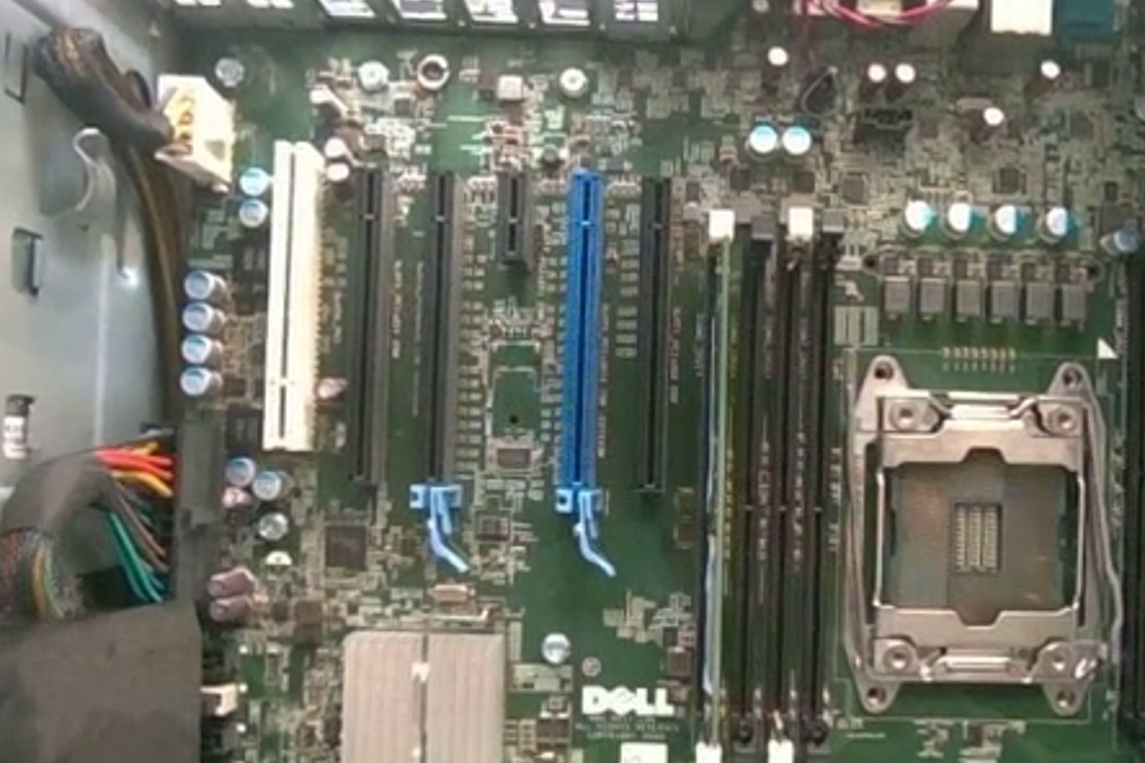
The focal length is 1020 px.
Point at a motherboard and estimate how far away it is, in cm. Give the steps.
Position in the image: (674, 395)
Opposite edges: (230, 466), (1138, 478)
Apparent size = sqrt((1138 - 230)^2 + (478 - 466)^2) = 908 px
Actual size: about 26.5 cm
Distance from the camera = focal length * actual size / apparent size = 1020 * 26.5 / 908 = 29.8 cm
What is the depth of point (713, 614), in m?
0.292
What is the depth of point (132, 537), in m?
0.259
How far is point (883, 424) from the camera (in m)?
0.296
